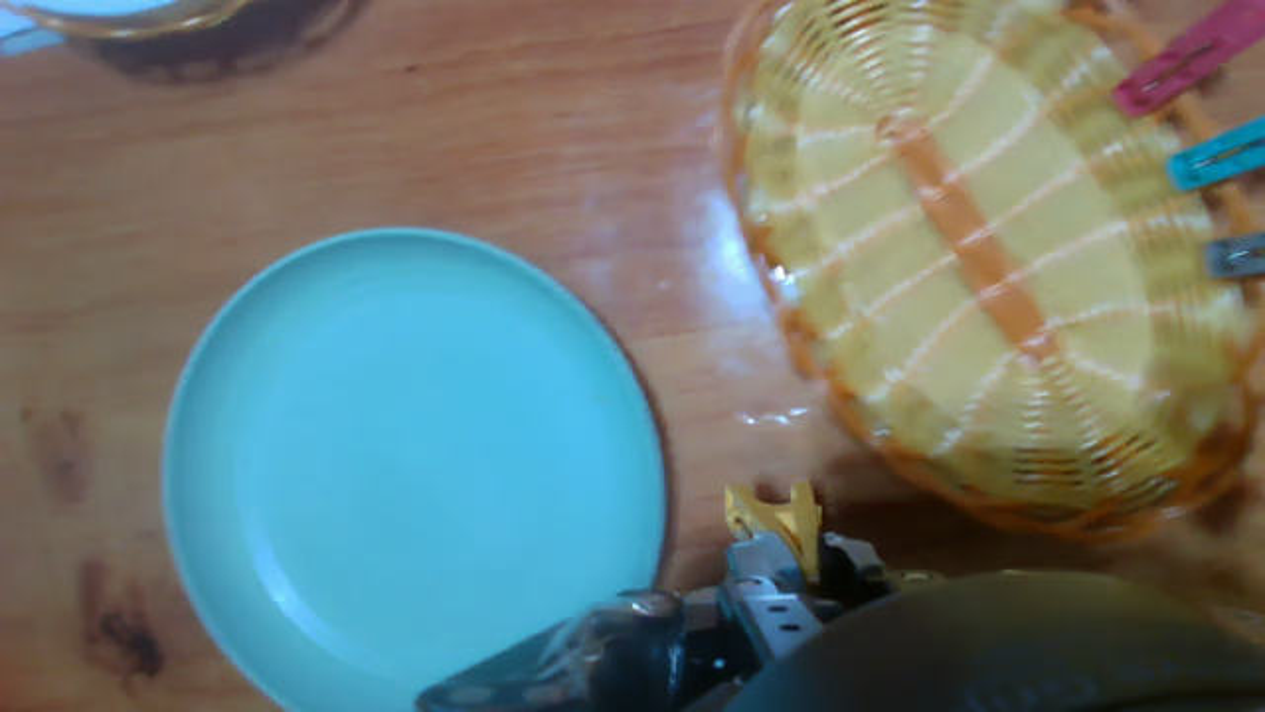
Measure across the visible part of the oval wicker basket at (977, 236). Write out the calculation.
True span: about 14.4 cm
Edge pixels: (759, 269), (1202, 269)
Apparent span = 1202 - 759 = 443 px
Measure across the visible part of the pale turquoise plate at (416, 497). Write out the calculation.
True span: about 19.8 cm
Edge pixels: (180, 571), (615, 344)
Apparent span = sqrt((615 - 180)^2 + (571 - 344)^2) = 491 px
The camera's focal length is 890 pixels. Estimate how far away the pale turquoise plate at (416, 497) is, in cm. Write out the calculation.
Distance = focal length * true span / apparent span = 890 * 19.8 / 491 = 35.9 cm
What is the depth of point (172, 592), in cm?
39.0
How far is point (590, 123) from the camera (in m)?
0.355
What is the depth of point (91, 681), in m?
0.398
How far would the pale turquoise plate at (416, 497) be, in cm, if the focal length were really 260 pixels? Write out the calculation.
Distance = focal length * true span / apparent span = 260 * 19.8 / 491 = 10.5 cm
